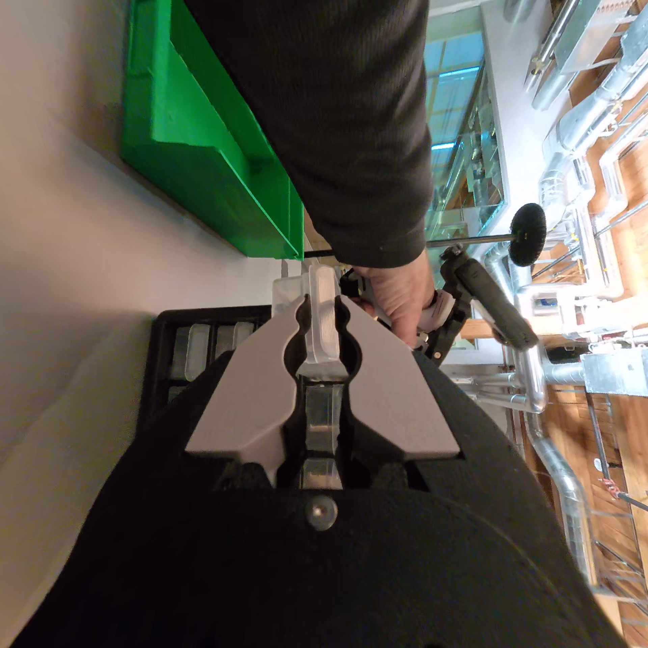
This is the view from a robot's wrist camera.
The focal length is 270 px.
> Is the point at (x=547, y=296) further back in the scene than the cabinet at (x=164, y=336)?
Yes
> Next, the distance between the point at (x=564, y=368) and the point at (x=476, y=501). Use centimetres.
My estimate is 344 centimeters.
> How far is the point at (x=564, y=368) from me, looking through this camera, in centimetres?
260 centimeters from the camera.
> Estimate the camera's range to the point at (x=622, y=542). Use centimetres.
The camera is 293 centimeters from the point at (x=622, y=542).
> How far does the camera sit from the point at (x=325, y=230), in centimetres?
It's 22 centimeters away.
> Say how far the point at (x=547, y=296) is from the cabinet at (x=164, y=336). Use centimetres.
They're about 372 centimeters apart.
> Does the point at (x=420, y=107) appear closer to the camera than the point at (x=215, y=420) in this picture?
No
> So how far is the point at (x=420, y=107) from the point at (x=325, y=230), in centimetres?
About 10 centimeters apart.
